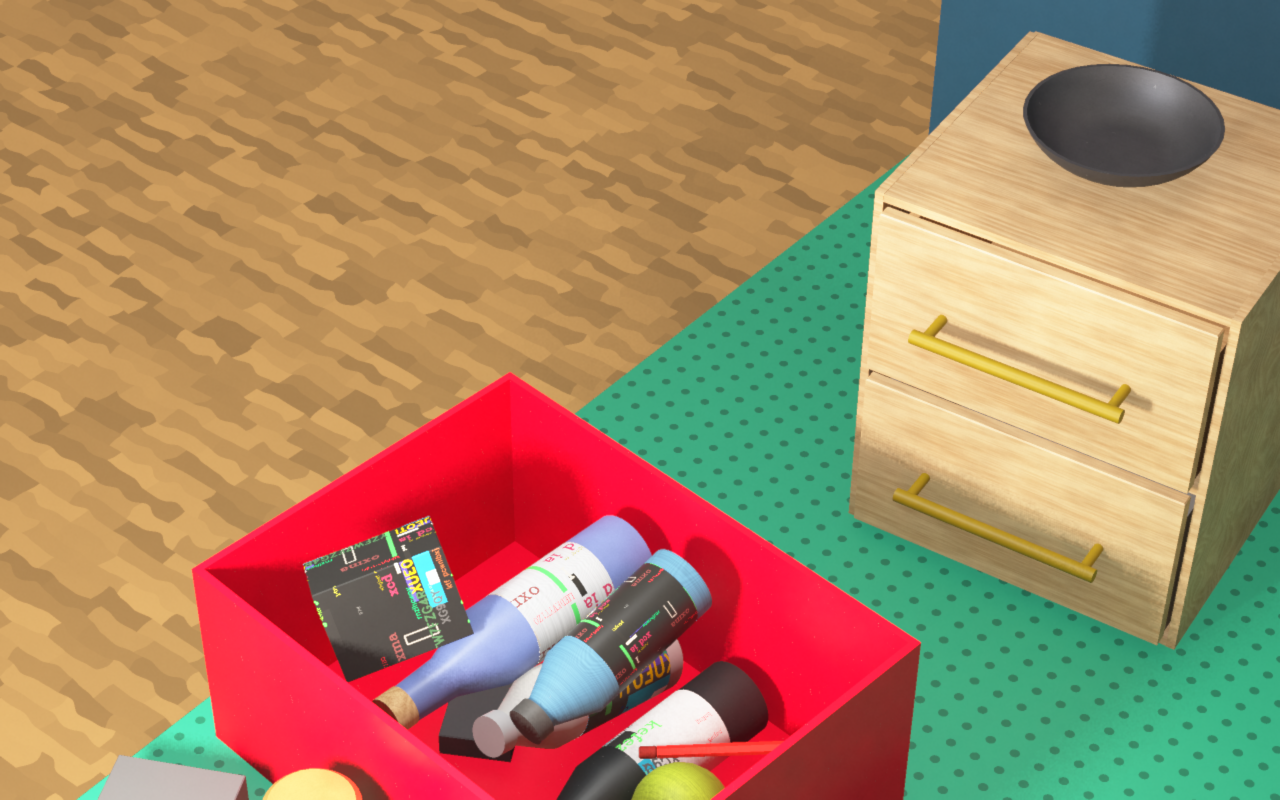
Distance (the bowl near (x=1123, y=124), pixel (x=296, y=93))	191 centimeters
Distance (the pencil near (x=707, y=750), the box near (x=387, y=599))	25 centimeters
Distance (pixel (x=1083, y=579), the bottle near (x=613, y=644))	37 centimeters
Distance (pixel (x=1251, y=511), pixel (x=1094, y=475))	21 centimeters
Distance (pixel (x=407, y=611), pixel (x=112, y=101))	203 centimeters
